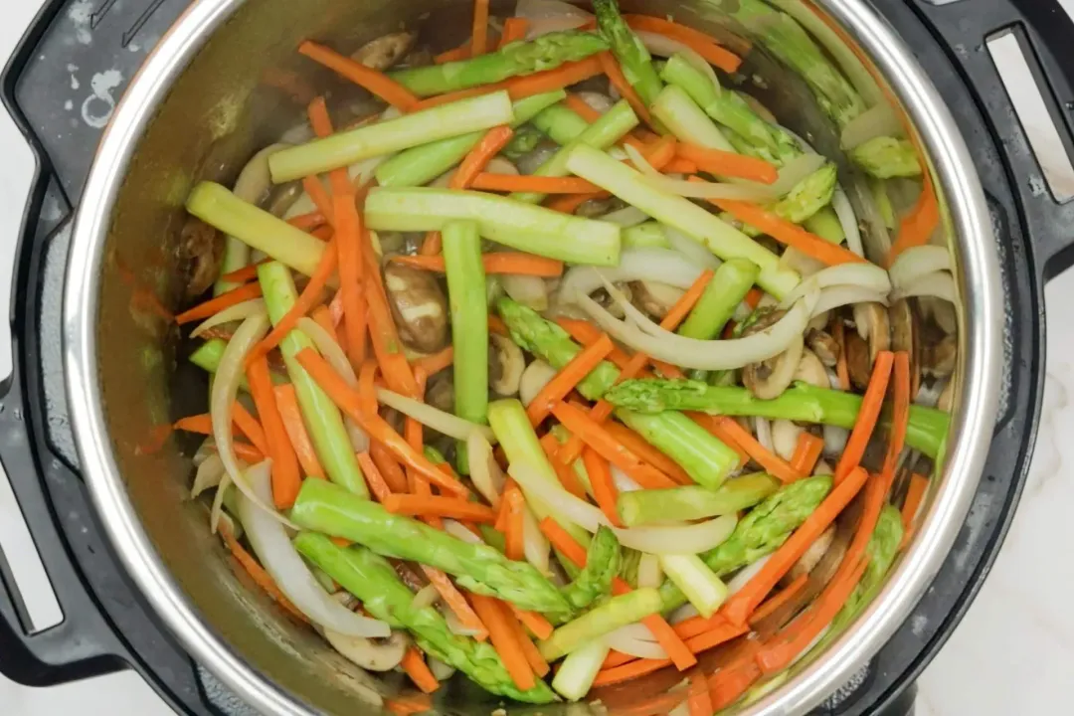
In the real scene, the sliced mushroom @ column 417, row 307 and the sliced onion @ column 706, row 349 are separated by 0.08m, point to point.
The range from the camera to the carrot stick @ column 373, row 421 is 0.39m.
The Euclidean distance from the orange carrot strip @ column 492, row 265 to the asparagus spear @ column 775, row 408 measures 0.09m.
